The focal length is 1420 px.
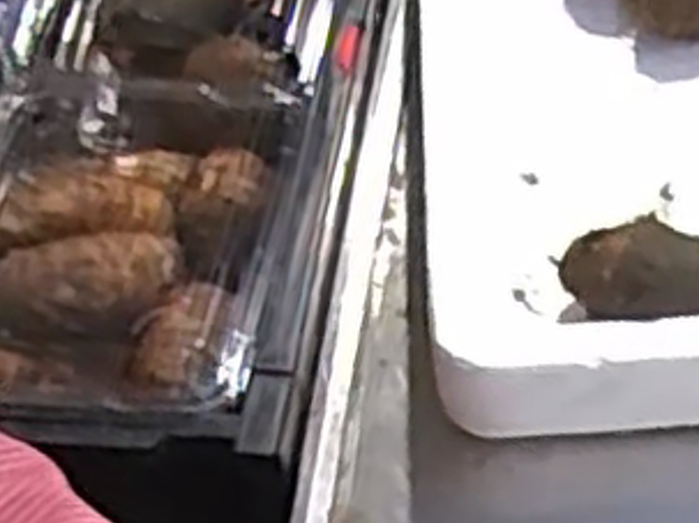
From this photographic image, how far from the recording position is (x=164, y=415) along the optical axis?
531mm

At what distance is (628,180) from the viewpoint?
1.889ft

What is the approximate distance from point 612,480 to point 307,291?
0.14m

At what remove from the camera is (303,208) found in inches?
23.47

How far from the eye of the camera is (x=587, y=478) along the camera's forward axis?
0.52 metres

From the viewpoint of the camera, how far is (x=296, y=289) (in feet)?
1.87

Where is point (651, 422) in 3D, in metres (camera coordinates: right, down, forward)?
(0.110, 0.059, 0.512)

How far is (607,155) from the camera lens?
583 mm

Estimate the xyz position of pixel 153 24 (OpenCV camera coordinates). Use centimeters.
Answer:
(-8.4, -10.5, 66.4)

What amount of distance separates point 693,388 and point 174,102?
0.29 meters

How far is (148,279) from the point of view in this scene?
22.55 inches

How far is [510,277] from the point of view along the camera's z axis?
1.793ft

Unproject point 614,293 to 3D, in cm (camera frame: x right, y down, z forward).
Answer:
(9.4, 1.2, 50.2)

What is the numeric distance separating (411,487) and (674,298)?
12.1 cm

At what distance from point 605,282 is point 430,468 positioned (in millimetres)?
97

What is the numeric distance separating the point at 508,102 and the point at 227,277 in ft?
0.45

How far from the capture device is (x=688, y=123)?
23.40 inches
